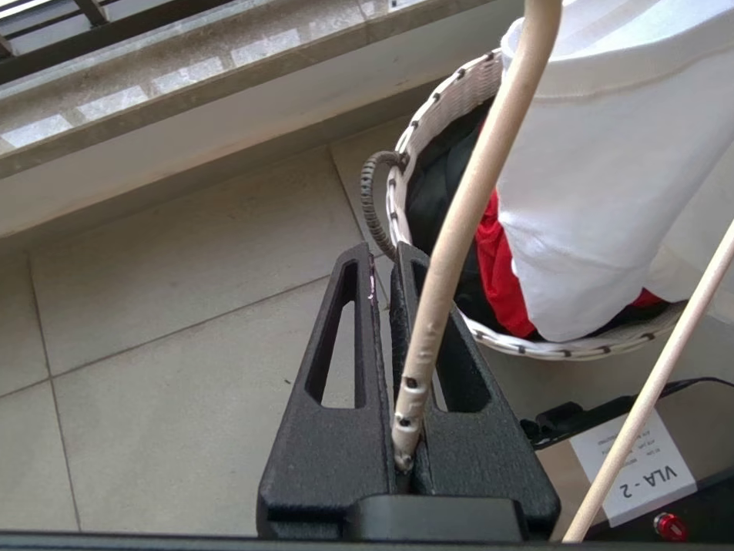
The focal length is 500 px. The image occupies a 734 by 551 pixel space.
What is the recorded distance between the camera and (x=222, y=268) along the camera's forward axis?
89.5 cm

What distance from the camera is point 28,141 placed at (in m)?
0.659

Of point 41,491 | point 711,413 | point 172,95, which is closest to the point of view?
point 711,413

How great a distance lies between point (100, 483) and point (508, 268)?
75.1 centimetres

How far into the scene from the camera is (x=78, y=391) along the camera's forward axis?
84.9cm

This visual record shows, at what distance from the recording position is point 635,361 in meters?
0.827

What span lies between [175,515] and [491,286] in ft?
2.094

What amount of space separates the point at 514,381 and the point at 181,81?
0.679 meters

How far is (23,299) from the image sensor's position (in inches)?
35.11

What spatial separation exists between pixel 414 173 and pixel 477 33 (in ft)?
1.106

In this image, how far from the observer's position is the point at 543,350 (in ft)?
1.655

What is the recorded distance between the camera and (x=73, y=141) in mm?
675

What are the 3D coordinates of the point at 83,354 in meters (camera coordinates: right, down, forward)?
(-0.511, 0.142, 0.864)

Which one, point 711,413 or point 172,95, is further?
point 172,95

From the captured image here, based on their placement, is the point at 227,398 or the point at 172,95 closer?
the point at 172,95

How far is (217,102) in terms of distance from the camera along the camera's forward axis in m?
0.718

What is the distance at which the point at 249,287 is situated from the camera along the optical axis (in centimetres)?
88.5

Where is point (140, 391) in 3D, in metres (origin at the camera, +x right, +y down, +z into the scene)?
(-0.397, 0.202, 0.846)

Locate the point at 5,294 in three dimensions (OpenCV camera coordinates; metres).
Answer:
(-0.683, 0.036, 0.895)

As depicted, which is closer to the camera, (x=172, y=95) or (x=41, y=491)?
(x=172, y=95)

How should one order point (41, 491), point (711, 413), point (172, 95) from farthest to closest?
1. point (41, 491)
2. point (172, 95)
3. point (711, 413)

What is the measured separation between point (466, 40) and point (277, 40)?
1.017 feet

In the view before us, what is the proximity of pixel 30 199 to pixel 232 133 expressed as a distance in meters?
0.343
